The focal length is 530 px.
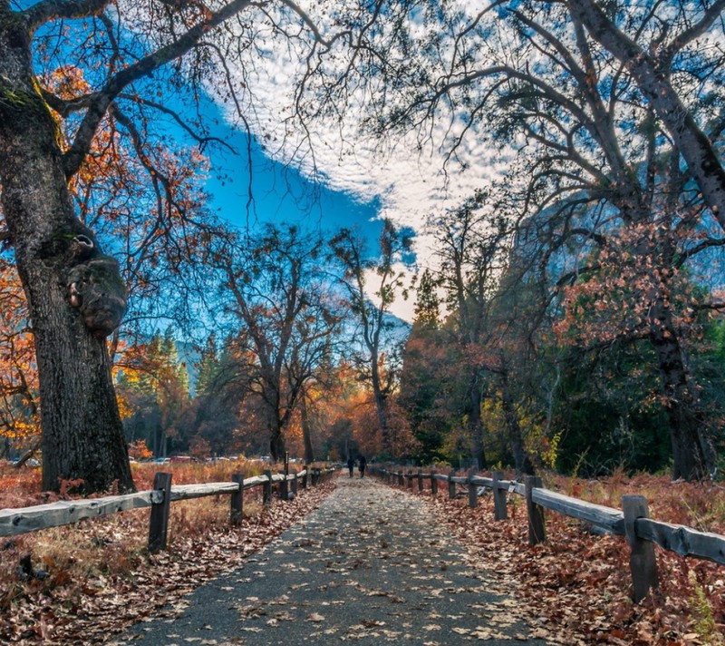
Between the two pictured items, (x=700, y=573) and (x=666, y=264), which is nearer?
(x=700, y=573)

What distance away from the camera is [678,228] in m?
8.55

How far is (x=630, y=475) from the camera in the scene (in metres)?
16.6

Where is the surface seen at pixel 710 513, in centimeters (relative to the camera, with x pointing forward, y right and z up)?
(625, 410, -225)

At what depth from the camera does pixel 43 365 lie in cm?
715

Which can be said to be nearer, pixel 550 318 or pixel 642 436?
pixel 550 318

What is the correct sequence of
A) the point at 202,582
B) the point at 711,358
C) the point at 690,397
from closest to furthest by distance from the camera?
1. the point at 202,582
2. the point at 690,397
3. the point at 711,358

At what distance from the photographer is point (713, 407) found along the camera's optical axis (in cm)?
1206

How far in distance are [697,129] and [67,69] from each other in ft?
35.3

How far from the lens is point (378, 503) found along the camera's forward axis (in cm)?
1636

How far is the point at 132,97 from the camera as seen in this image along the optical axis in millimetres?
9102

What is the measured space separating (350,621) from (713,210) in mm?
6713

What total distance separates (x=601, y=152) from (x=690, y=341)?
461 centimetres

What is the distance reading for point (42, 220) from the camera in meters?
7.47

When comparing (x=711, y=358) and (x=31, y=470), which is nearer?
(x=31, y=470)

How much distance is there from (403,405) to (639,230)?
1401 inches

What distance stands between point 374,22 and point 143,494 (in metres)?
7.08

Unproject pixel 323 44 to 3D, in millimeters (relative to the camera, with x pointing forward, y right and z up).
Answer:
(8344, -606, 4384)

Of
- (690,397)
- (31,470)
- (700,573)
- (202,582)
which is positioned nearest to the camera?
(700,573)

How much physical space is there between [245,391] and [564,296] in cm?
2070

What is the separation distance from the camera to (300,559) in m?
7.15

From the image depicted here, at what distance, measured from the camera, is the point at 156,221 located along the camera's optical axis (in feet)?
35.5

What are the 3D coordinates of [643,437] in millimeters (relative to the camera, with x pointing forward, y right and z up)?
(25031, 13280, -5410)
